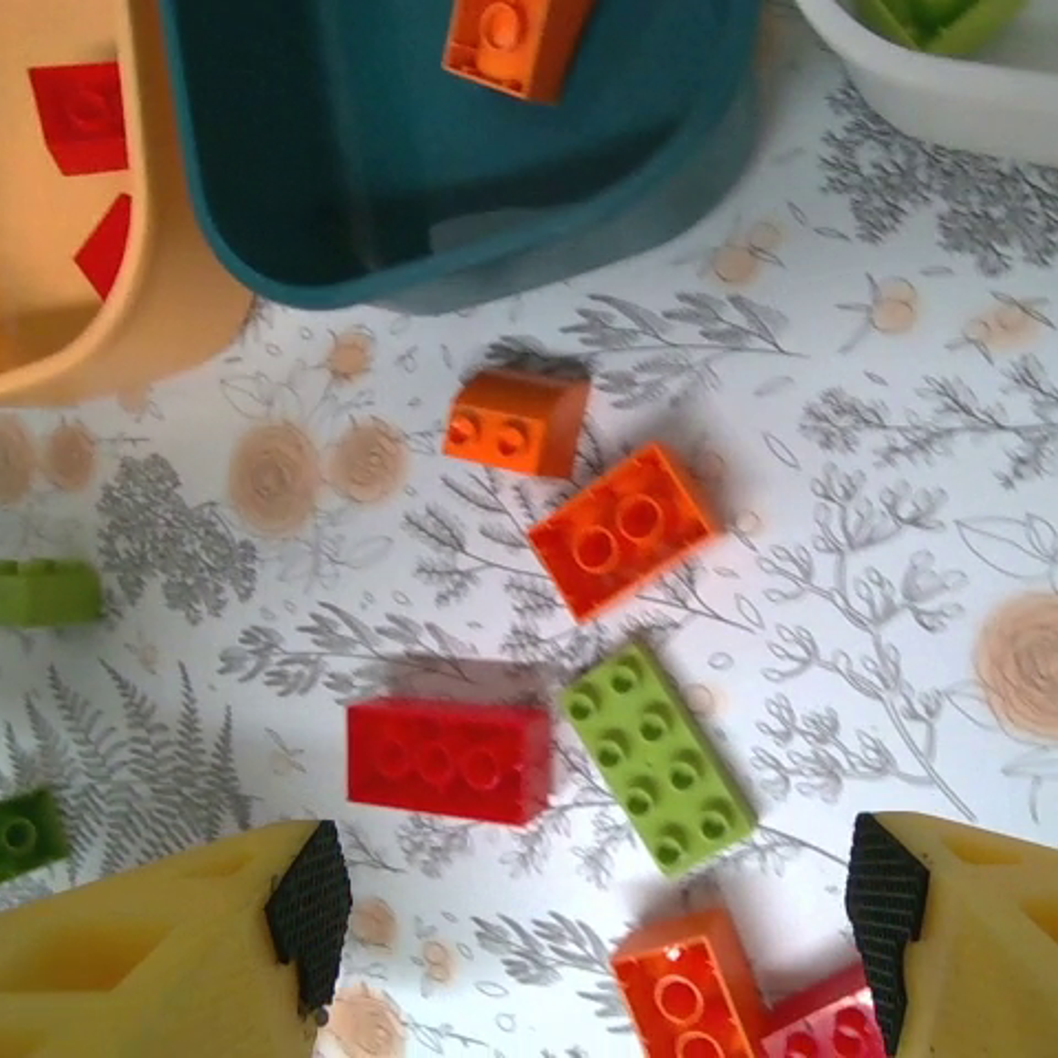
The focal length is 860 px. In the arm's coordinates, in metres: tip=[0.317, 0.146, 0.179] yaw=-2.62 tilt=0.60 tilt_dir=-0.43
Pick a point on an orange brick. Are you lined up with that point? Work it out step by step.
Orange brick: at (516, 419)
Where the gripper would land if lowered straight down: (806, 670)
Gap right in the image ~ -0.075 m
Gap up in the image ~ 0.073 m
Image right, in the arm's axes = (cos(yaw), sin(yaw)) = (cos(-2.62), sin(-2.62)) = (-0.867, -0.498)
Image up, in the arm's axes = (-sin(yaw), cos(yaw)) = (0.498, -0.867)
Move = gap right * image right + gap up * image up = -0.075 * (-0.867, -0.498) + 0.073 * (0.498, -0.867) = (0.101, -0.026) m
Goal = tip + move = (0.317, 0.146) + (0.101, -0.026) = (0.418, 0.120) m
Length of the move = sqrt(0.101**2 + (-0.026)**2) = 0.104 m
Lined up (within 0.02 m)? 0.104 >= 0.02, so no
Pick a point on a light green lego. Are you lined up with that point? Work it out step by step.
Light green lego: at (662, 770)
Where the gripper would land if lowered straight down: (806, 670)
Gap right in the image ~ -0.041 m
Gap up in the image ~ -0.029 m
Image right, in the arm's axes = (cos(yaw), sin(yaw)) = (cos(-2.62), sin(-2.62)) = (-0.867, -0.498)
Image up, in the arm's axes = (-sin(yaw), cos(yaw)) = (0.498, -0.867)
Move = gap right * image right + gap up * image up = -0.041 * (-0.867, -0.498) + (-0.029) * (0.498, -0.867) = (0.021, 0.046) m
Goal = tip + move = (0.317, 0.146) + (0.021, 0.046) = (0.338, 0.192) m
Length of the move = sqrt(0.021**2 + 0.046**2) = 0.051 m
Lined up (within 0.02 m)? 0.051 >= 0.02, so no
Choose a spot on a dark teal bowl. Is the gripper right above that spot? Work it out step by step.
Dark teal bowl: at (358, 175)
Where the gripper would land if lowered straight down: (806, 670)
Gap right in the image ~ -0.145 m
Gap up in the image ~ 0.167 m
Image right, in the arm's axes = (cos(yaw), sin(yaw)) = (cos(-2.62), sin(-2.62)) = (-0.867, -0.498)
Image up, in the arm's axes = (-sin(yaw), cos(yaw)) = (0.498, -0.867)
Move = gap right * image right + gap up * image up = -0.145 * (-0.867, -0.498) + 0.167 * (0.498, -0.867) = (0.209, -0.073) m
Goal = tip + move = (0.317, 0.146) + (0.209, -0.073) = (0.526, 0.073) m
Length of the move = sqrt(0.209**2 + (-0.073)**2) = 0.221 m
Lined up (within 0.02 m)? 0.221 >= 0.02, so no
